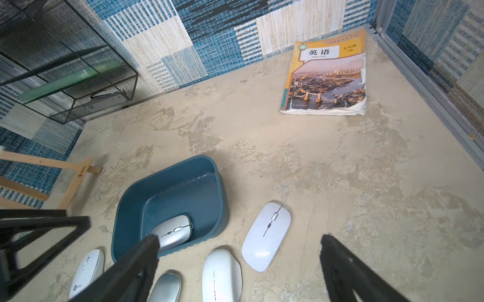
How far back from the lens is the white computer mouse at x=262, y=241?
303 mm
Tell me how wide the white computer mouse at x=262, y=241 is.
58 mm
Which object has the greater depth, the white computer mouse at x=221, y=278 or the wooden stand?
the wooden stand
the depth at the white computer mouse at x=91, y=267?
377 mm
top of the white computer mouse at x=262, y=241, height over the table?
22 mm
